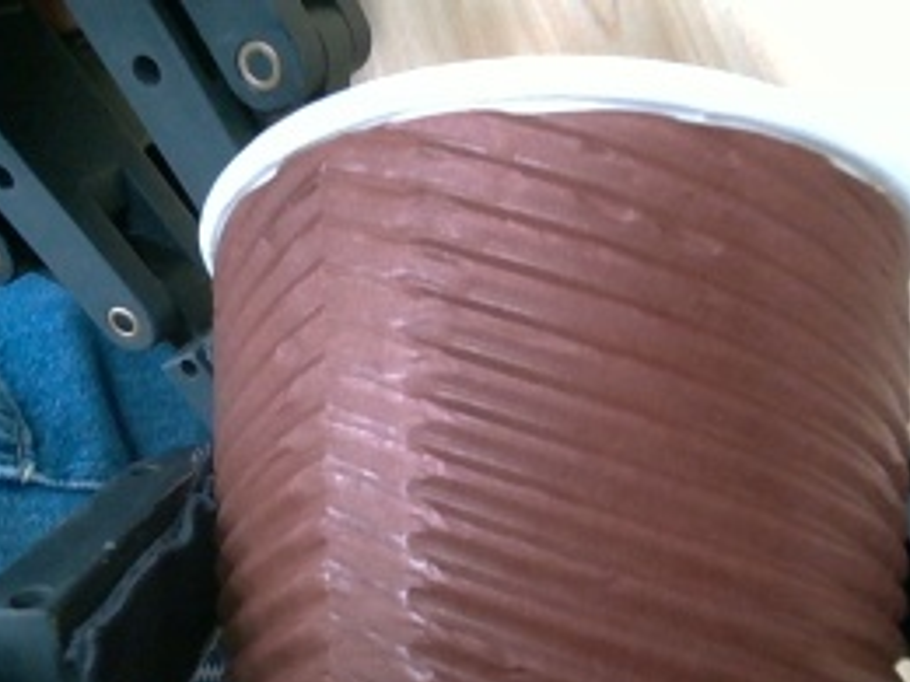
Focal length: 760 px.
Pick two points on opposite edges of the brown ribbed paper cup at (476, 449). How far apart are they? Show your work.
Real size ≈ 6.8 cm
Opposite edges: (218, 449), (908, 449)
Size in the image = 908 - 218 = 690 px
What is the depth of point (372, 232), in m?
0.062
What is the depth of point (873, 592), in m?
0.070
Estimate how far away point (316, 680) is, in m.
0.061
